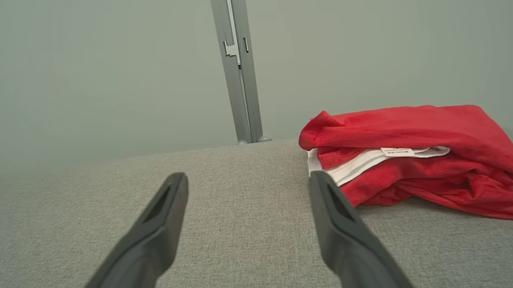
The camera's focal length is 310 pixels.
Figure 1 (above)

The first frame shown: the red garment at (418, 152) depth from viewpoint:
28.1 cm
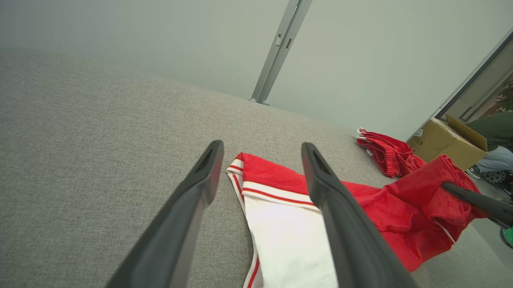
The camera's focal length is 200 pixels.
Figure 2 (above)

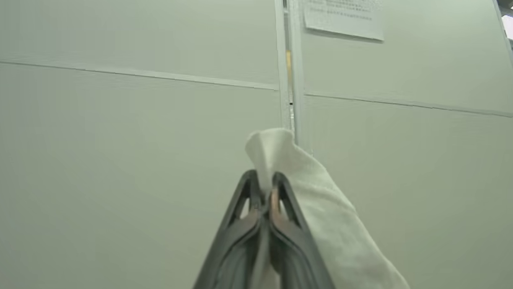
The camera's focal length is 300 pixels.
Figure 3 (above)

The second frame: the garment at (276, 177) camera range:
26.5 cm
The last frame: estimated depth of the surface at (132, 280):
54.3 cm
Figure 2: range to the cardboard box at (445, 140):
93.9 cm
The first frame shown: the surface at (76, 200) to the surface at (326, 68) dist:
52.8 cm
